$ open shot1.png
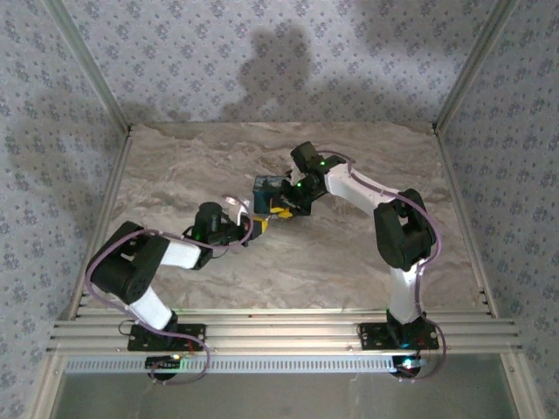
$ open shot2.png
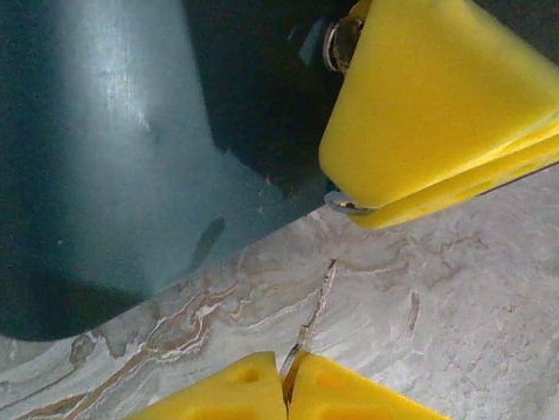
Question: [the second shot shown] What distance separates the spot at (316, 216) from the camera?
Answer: 23.6 cm

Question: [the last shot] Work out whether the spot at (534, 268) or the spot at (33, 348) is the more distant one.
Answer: The spot at (534, 268)

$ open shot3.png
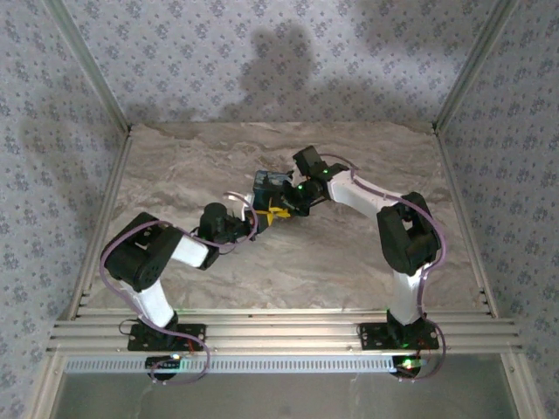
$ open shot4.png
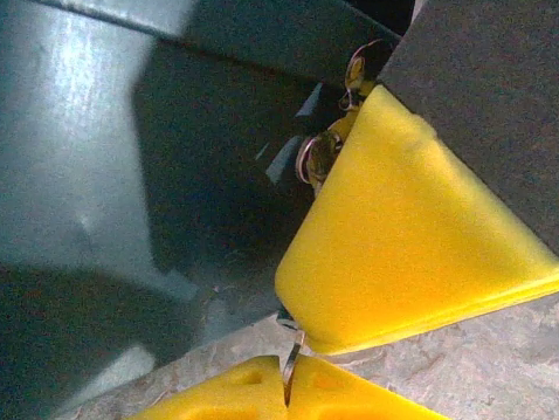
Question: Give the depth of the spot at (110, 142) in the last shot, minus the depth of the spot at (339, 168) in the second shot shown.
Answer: -2.2 cm

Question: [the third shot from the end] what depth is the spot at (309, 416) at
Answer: 6.8 cm

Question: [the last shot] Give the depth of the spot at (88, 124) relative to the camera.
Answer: 6.0 cm

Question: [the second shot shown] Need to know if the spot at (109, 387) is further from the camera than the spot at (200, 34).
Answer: Yes

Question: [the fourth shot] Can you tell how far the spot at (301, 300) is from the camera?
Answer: 7.7 cm

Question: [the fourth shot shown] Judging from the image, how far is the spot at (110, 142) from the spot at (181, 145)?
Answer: 1.2 cm

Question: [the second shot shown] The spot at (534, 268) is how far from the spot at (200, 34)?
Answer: 34.0 cm

